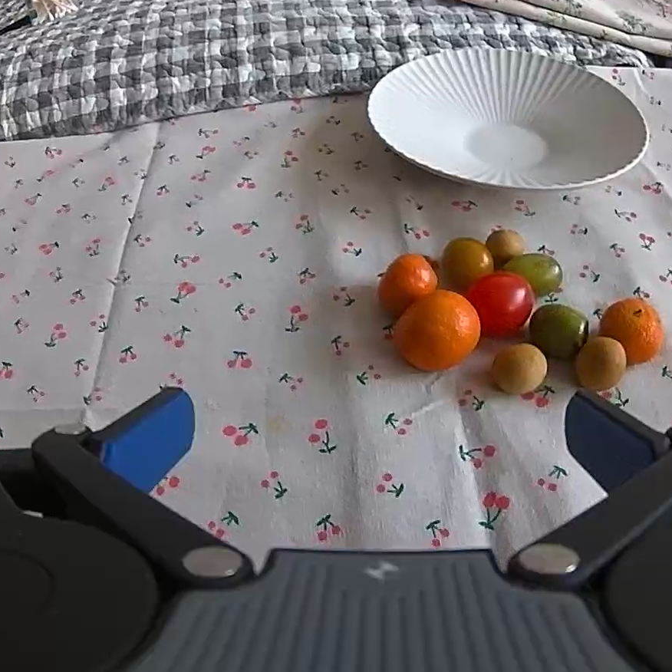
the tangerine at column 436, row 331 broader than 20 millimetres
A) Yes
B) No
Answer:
A)
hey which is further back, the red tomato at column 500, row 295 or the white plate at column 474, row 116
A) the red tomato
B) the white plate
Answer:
B)
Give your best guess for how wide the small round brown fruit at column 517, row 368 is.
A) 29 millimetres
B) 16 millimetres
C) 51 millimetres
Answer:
A)
